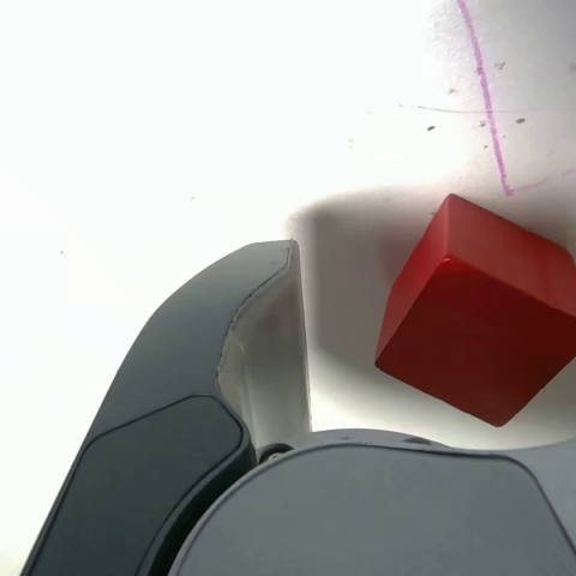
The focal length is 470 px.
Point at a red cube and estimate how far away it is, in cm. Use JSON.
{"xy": [491, 312], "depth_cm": 11.1}
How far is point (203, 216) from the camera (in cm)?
16.8
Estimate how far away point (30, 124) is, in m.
0.169
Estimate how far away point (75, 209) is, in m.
0.184
